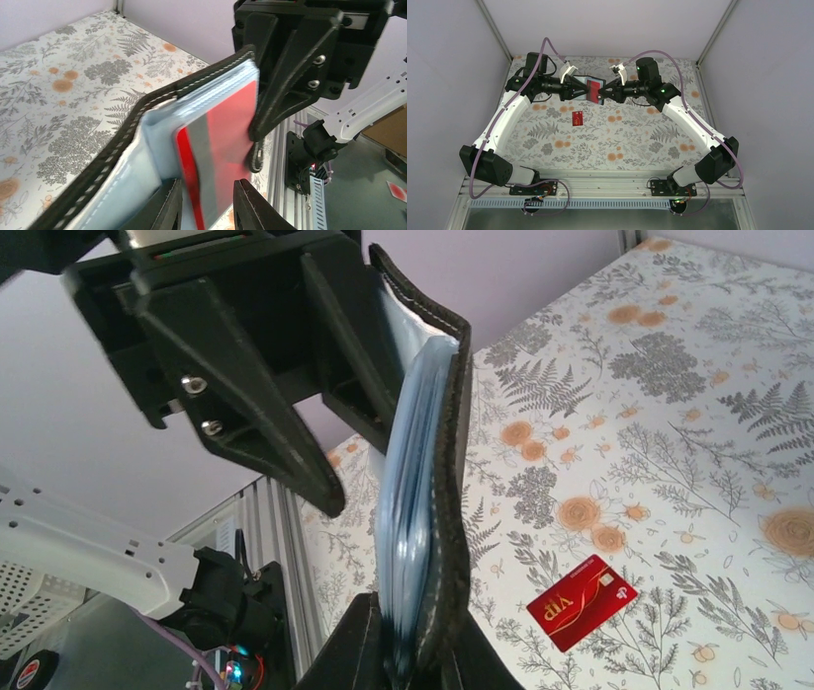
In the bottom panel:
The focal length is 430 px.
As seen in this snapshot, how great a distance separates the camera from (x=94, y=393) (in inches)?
23.56

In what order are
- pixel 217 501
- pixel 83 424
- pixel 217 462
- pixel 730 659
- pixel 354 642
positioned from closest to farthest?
pixel 354 642, pixel 730 659, pixel 83 424, pixel 217 462, pixel 217 501

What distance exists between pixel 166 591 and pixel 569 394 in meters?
0.511

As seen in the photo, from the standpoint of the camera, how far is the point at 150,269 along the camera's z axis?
12.3cm

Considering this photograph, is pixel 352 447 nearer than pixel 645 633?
No

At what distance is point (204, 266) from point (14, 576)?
114.8 cm

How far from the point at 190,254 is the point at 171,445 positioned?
2.084ft

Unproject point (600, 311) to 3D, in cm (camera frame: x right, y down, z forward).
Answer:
(28.3, -21.8, 62.1)

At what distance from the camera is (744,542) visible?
0.357 metres

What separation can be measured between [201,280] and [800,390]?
0.533 meters

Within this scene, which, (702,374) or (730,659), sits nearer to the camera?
(730,659)

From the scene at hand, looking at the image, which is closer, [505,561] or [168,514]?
[505,561]

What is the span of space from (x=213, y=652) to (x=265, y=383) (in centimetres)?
51.4

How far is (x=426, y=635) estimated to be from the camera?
62 mm

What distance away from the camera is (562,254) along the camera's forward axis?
27.29 inches

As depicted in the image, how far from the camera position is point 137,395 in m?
0.150

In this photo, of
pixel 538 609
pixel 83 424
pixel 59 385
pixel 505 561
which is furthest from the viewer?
pixel 83 424

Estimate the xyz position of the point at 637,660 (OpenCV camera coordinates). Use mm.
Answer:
(187, 163, 341)

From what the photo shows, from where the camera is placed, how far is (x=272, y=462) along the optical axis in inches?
5.23

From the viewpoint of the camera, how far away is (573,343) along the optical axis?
0.607m

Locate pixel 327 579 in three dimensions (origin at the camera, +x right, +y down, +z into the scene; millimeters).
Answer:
(-103, 156, 550)

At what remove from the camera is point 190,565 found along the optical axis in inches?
17.01

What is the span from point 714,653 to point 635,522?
0.414 ft
